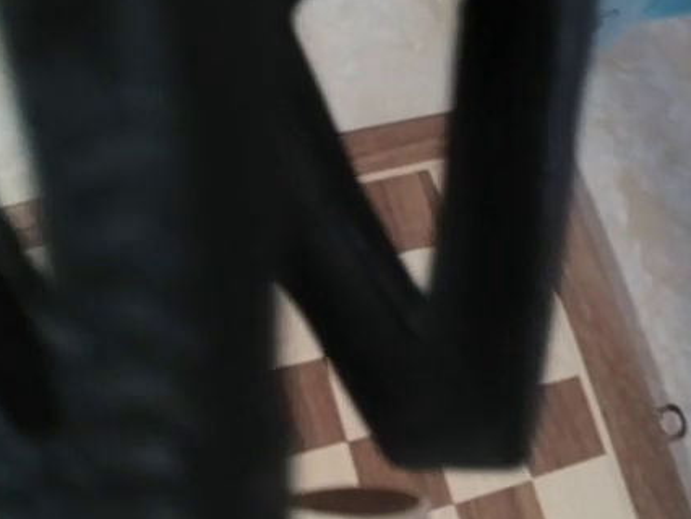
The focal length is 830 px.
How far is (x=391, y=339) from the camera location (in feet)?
0.282

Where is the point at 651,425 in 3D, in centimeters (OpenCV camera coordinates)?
(11.3, 6.2, 29.5)

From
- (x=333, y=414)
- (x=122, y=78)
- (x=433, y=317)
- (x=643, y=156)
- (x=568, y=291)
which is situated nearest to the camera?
(x=122, y=78)

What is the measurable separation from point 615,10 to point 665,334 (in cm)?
13.5

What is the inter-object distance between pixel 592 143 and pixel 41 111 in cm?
35.0

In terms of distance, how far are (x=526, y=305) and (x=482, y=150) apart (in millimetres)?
15

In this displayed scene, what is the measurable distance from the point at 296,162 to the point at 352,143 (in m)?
0.230

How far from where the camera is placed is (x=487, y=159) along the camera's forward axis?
0.255 feet

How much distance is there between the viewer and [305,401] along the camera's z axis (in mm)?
287

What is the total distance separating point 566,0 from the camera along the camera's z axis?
0.074 m

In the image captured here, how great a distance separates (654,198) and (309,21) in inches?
6.88

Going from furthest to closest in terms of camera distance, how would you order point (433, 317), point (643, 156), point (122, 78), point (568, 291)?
point (643, 156)
point (568, 291)
point (433, 317)
point (122, 78)

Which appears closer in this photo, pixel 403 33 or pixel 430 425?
pixel 430 425

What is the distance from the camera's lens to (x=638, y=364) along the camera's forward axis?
0.992 ft

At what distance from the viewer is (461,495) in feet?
0.923

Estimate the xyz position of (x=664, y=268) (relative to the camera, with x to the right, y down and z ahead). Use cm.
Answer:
(13.7, 0.5, 34.3)

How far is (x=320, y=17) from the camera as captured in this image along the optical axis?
369mm

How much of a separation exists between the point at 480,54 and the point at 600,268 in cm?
25.3

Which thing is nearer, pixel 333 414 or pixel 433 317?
pixel 433 317

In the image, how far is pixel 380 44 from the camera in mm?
367

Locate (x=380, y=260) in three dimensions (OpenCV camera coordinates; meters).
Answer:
(0.004, 0.000, 0.091)

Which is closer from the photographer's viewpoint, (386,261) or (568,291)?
(386,261)

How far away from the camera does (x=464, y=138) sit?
79 mm
